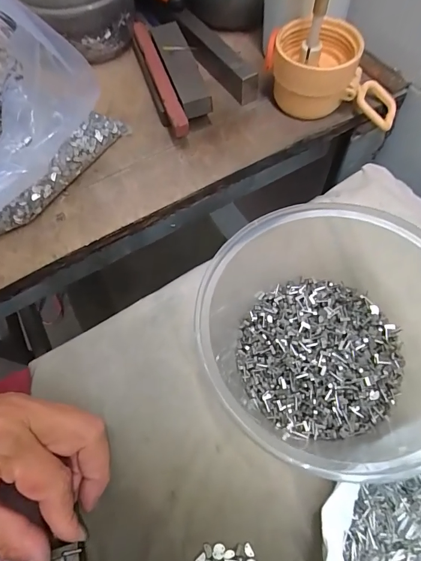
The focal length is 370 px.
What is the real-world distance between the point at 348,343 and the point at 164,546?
155mm

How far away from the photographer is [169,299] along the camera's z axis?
0.277 m

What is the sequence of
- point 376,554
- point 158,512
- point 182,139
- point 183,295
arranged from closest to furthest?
point 376,554 → point 158,512 → point 183,295 → point 182,139

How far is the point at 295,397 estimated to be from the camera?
22.8cm

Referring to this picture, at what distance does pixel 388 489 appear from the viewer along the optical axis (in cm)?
19.8

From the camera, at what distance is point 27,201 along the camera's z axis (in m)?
0.269

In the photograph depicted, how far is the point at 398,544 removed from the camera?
187mm

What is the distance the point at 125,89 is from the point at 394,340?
31.2 cm

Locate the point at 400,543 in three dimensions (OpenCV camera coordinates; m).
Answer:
(0.097, 0.134, 0.187)

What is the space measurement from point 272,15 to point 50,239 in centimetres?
27.1

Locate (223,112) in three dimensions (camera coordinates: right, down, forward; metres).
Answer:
(0.012, -0.147, 0.323)

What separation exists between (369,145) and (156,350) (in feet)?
0.888

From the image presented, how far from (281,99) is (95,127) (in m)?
0.154

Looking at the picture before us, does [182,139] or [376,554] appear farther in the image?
[182,139]

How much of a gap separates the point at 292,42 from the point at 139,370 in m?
0.278

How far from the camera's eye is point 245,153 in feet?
0.972

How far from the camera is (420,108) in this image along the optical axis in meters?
0.316

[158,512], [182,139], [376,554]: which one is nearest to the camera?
[376,554]

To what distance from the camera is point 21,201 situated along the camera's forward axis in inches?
10.60

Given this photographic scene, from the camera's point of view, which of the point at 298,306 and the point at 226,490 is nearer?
the point at 226,490

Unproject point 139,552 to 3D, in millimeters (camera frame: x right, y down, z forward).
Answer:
(-39, 150, 203)

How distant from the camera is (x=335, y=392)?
22.1 cm

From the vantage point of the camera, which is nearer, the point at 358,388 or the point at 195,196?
the point at 358,388
